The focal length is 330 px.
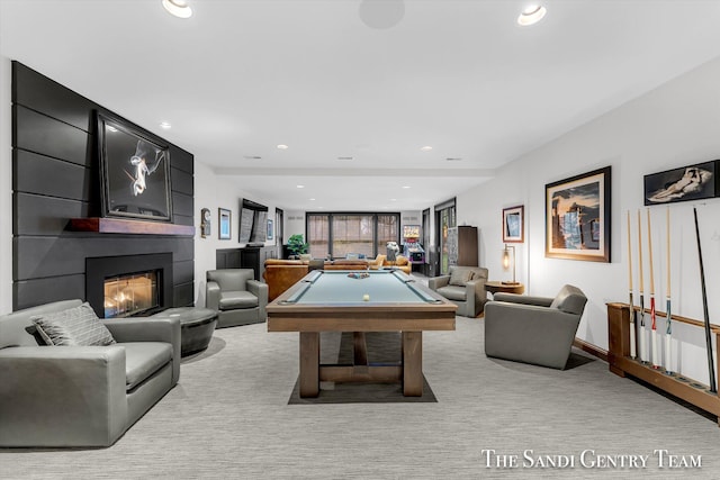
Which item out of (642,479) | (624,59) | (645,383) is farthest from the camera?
(645,383)

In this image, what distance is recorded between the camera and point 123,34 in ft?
6.79

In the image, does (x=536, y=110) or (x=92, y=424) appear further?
(x=536, y=110)

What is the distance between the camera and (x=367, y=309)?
2.32m

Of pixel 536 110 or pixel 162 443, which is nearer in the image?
pixel 162 443

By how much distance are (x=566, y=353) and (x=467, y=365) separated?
933mm

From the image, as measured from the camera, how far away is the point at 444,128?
3.84 meters

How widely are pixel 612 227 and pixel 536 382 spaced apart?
1816mm

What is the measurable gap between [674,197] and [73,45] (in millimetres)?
4602

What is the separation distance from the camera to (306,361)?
264 centimetres

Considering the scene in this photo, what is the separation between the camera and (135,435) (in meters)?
2.16

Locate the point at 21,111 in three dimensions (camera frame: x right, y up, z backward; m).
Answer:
(-2.50, 0.95, -2.45)

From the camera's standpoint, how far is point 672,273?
9.17 feet

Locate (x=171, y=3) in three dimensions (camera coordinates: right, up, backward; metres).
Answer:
(-1.02, 1.27, -1.79)

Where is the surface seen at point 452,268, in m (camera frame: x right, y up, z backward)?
(1.84, -0.56, -6.57)

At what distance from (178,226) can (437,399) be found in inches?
140

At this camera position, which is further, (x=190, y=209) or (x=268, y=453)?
(x=190, y=209)

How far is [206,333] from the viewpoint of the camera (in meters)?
3.74

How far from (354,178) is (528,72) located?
3923mm

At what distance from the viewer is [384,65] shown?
8.04 ft

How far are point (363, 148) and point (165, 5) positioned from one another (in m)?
3.10

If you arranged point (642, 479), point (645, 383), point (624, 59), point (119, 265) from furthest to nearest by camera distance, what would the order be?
point (119, 265), point (645, 383), point (624, 59), point (642, 479)

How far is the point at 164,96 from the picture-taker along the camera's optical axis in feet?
9.77
